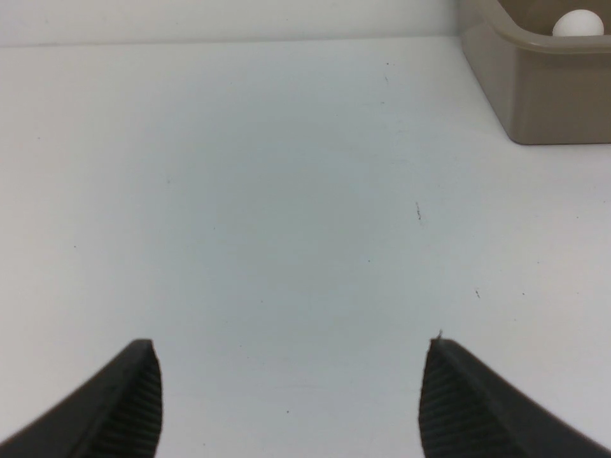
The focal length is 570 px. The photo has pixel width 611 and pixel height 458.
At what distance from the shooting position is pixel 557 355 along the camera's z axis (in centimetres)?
28.9

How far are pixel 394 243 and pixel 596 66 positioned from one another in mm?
166

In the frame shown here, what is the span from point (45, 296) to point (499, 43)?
329 mm

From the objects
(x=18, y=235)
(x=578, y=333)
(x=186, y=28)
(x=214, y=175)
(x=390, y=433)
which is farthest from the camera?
(x=186, y=28)

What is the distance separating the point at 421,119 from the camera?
457 millimetres

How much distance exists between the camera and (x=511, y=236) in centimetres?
35.4

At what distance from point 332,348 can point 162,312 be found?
0.093 m

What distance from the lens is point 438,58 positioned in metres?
0.537

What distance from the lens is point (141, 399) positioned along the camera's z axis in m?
0.100

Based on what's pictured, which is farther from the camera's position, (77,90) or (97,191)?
(77,90)

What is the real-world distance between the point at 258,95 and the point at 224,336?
0.255 m

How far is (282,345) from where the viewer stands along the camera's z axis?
29.1cm

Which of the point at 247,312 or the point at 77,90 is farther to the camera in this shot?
the point at 77,90

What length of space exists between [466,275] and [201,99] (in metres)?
0.268

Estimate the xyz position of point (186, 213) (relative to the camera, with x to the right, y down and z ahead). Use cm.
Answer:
(-7.7, -1.0, 36.7)

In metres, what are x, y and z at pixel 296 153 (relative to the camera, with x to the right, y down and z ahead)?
(-0.006, -0.055, 0.420)

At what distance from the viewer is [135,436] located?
0.319 feet

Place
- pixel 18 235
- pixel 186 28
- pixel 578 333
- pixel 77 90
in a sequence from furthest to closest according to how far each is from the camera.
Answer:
pixel 186 28
pixel 77 90
pixel 18 235
pixel 578 333

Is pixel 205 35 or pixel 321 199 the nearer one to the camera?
pixel 321 199

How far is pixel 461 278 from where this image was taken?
1.076ft

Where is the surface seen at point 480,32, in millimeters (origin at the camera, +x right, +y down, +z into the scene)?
(133, -150, 450)

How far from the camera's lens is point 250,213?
1.208 feet

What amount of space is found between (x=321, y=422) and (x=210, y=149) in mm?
233
